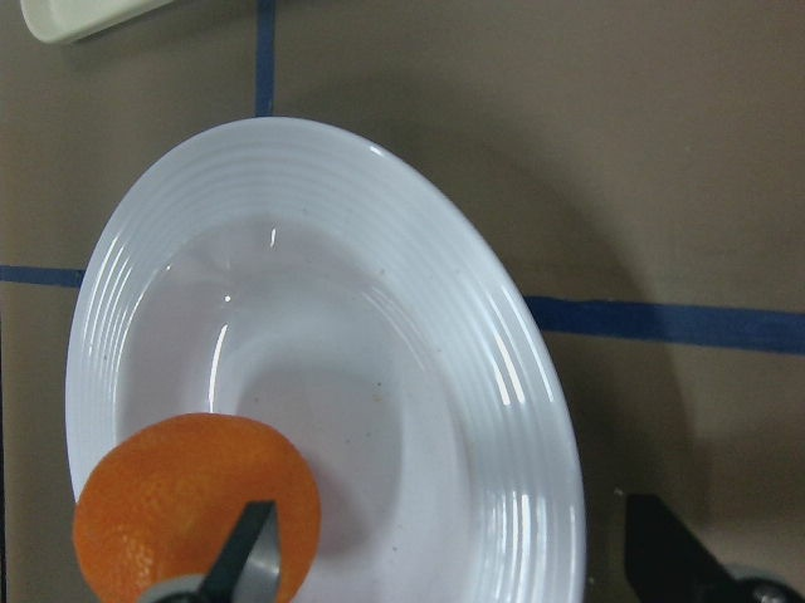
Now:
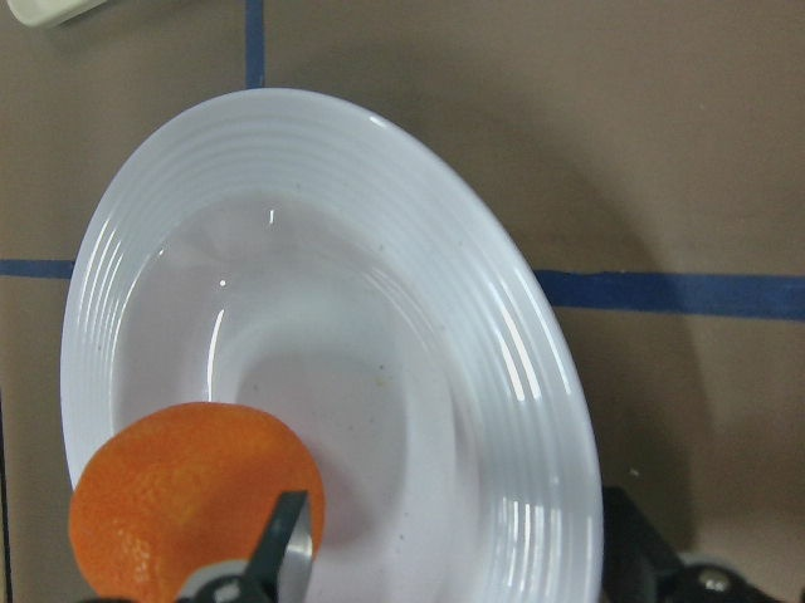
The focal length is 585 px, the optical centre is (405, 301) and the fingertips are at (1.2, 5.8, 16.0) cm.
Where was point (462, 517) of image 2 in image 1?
[454, 529]
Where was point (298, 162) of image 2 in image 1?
[302, 188]
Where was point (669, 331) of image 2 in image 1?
[653, 357]
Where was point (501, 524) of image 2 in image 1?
[490, 534]
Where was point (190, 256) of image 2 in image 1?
[196, 273]
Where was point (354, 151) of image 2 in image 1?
[355, 179]
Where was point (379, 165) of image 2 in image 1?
[379, 193]
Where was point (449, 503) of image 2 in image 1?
[441, 514]
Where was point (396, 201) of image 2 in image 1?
[396, 228]
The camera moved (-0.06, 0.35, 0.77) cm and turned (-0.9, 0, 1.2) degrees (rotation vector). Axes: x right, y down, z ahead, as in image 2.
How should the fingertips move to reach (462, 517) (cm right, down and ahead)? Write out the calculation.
Match in image 1: (454, 529)
Lens distortion: small
Without the rotation = (454, 529) rotated by (0.9, 0, -1.2) degrees = (458, 517)
Shift in x = 458 - 462 = -4 px, too small to triangulate
Depth by eye ≈ 16.5 cm
Right of the camera = (x - centre x) · depth / focal length = (462 - 405) · 16.5 / 585 = 1.6 cm
Down from the camera = (y - centre y) · depth / focal length = (517 - 301) · 16.5 / 585 = 6.1 cm
Offset = (right, down, depth) - fingertips = (1.6, 6.1, 16.5) - (1.2, 5.8, 16.0) = (0.4, 0.3, 0.5) cm
Between the fingers? yes
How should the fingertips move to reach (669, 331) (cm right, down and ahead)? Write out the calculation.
Match in image 1: (653, 357)
Lens distortion: small
Without the rotation = (653, 357) rotated by (0.9, 0, -1.2) degrees = (654, 343)
Shift in x = 654 - 669 = -15 px
Pixels from centre = 654 - 405 = 249 px
Depth = (focal length · move right - pixels from centre · move ahead) / shift = (585 · (-0.06) - 249 · 0.77) / (-15) = (-35.1 - 191.73) / (-15) = -226.83 / (-15) = 15.1 cm
Right of the camera = (x - centre x) · depth / focal length = (669 - 405) · 15.1 / 585 = 6.8 cm
Down from the camera = (y - centre y) · depth / focal length = (331 - 301) · 15.1 / 585 = 0.8 cm
Offset = (right, down, depth) - fingertips = (6.8, 0.8, 15.1) - (1.2, 5.8, 16.0) = (5.6, -5.0, -0.9) cm
Between the fingers? no
